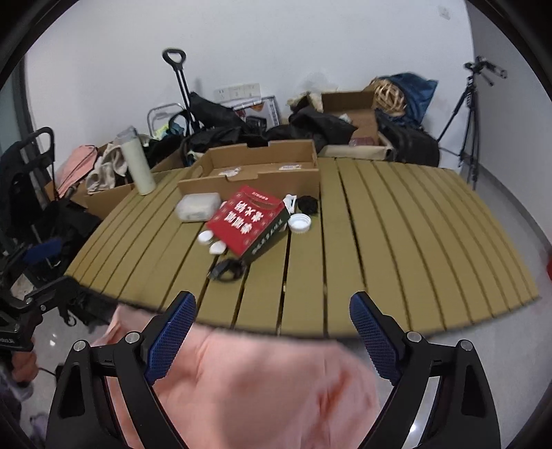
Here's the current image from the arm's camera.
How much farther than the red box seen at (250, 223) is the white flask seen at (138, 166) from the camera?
0.189 metres

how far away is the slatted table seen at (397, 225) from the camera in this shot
0.357 metres

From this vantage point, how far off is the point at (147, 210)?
0.504 metres

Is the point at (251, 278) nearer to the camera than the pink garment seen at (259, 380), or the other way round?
the pink garment seen at (259, 380)

